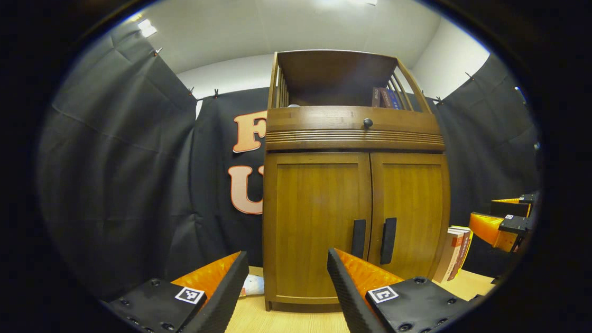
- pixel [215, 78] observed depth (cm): 165.3
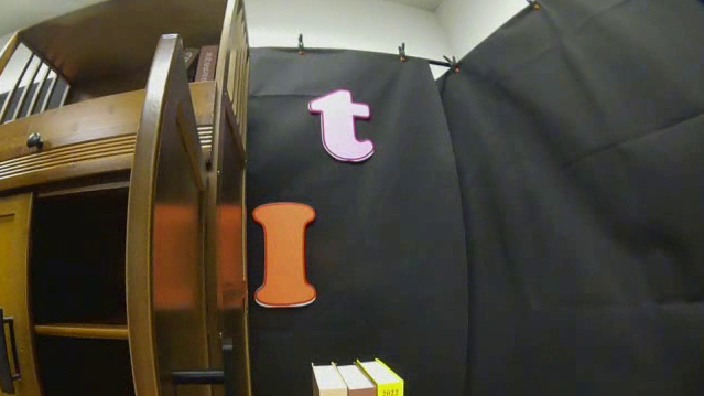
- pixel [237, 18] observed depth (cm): 65.2
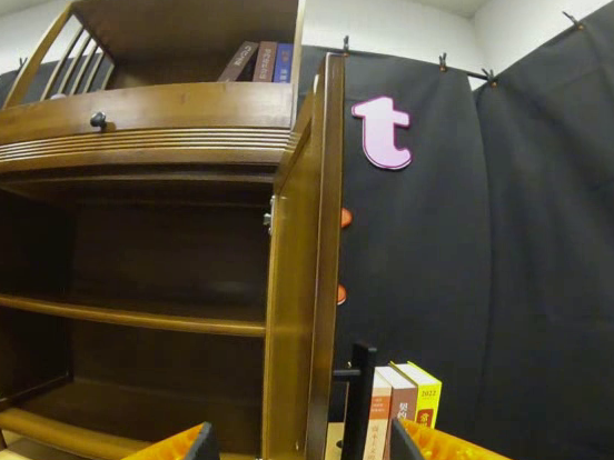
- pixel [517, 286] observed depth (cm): 92.1
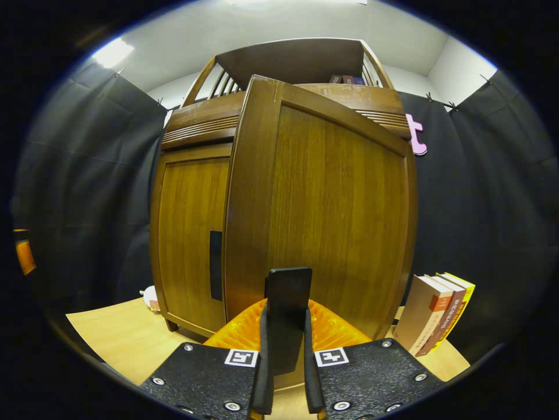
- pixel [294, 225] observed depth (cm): 16.8
